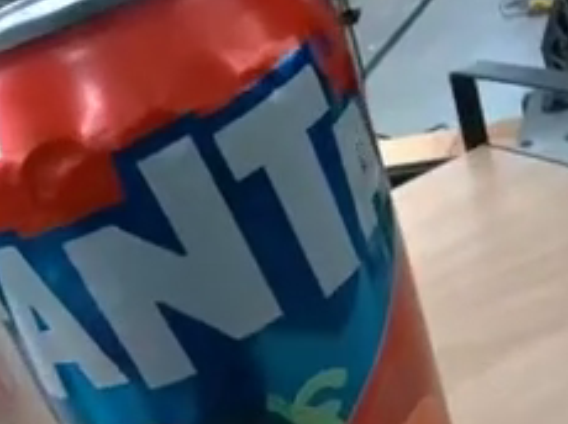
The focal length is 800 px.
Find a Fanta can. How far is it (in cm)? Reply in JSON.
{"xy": [186, 223], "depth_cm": 9.7}
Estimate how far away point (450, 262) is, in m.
0.253
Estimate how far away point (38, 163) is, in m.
0.096
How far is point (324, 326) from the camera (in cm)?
10.7
